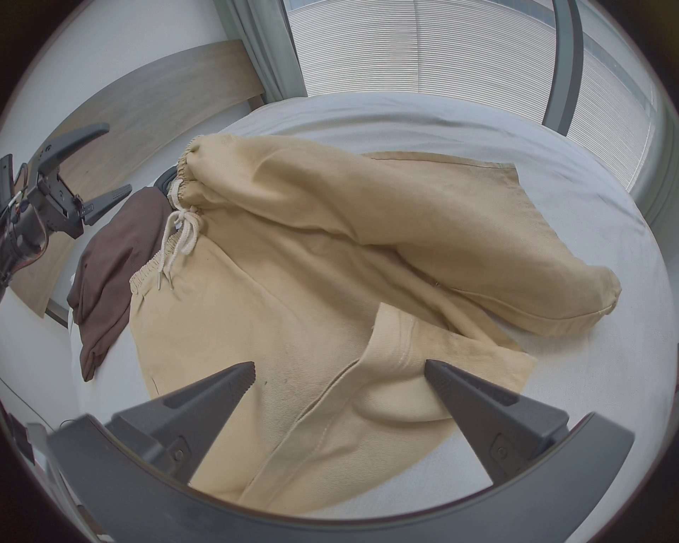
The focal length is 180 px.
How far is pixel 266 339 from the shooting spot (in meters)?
0.118

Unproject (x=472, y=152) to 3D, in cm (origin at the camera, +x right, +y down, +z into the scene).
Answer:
(20.5, -18.3, 21.2)

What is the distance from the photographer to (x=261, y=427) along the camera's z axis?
0.087 m

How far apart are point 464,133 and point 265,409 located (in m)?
0.490

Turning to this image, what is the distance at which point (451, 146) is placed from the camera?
0.226 metres

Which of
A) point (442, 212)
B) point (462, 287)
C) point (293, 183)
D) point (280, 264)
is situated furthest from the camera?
point (280, 264)

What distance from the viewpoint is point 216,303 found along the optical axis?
5.56 inches

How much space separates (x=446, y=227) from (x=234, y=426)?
167mm

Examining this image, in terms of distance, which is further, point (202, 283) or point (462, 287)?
point (202, 283)

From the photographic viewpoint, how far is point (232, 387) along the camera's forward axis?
0.215 feet

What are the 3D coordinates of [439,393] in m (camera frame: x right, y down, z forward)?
(0.050, 0.060, 0.073)

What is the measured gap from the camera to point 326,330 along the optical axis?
0.116m

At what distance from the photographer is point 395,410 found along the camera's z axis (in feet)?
0.251

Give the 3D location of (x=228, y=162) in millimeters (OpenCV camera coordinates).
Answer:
(-103, -102, 139)

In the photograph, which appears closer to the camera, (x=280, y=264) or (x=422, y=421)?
(x=422, y=421)

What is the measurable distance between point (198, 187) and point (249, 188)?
0.269ft

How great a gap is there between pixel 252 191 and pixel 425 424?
186 millimetres

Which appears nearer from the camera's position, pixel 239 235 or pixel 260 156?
pixel 260 156

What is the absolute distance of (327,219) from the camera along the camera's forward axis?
111 millimetres

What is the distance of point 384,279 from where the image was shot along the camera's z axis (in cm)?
11.6

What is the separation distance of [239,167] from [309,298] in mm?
132

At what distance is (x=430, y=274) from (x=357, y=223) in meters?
0.053

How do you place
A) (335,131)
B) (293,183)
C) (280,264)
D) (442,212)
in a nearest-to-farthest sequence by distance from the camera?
(442,212) < (293,183) < (280,264) < (335,131)
